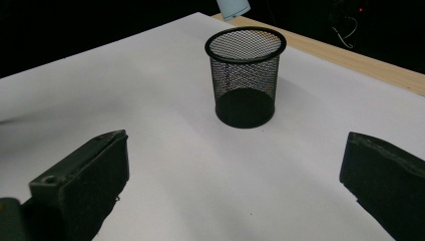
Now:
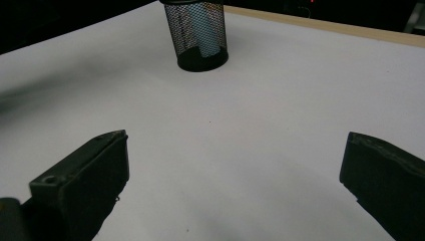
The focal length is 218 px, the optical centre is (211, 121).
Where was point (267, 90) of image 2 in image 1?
[323, 176]
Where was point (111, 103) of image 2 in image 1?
[140, 158]
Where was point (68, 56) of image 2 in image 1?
[100, 79]
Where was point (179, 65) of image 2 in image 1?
[217, 114]
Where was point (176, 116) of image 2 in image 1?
[212, 196]
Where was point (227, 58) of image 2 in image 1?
[273, 113]
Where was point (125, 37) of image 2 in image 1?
[160, 61]
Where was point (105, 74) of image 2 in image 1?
[136, 113]
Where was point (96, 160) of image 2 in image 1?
on the gripper
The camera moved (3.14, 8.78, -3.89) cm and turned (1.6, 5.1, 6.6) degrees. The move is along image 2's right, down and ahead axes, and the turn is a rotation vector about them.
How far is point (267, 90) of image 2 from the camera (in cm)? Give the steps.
In image 1: (323, 176)
Lens distortion: small
With the camera's turn undone = (323, 176) rotated by (-1.6, -5.1, -6.6) degrees = (306, 168)
Shift in y = 168 - 90 = 78 px
Pixels from centre = 168 - 121 = 47 px
Depth = (focal length * move down - pixels from centre * move ahead) / shift = (218 * 8.78 - 47 * (-3.89)) / 78 = (1914.04 - (-182.83)) / 78 = 2096.87 / 78 = 26.9 cm
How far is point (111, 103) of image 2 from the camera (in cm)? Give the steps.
In image 1: (140, 158)
Lens distortion: small
With the camera's turn undone = (140, 158) rotated by (-1.6, -5.1, -6.6) degrees = (123, 175)
Shift in y = 175 - 103 = 72 px
Pixels from centre = 175 - 121 = 54 px
Depth = (focal length * move down - pixels from centre * move ahead) / shift = (218 * 8.78 - 54 * (-3.89)) / 72 = (1914.04 - (-210.06)) / 72 = 2124.1 / 72 = 29.5 cm
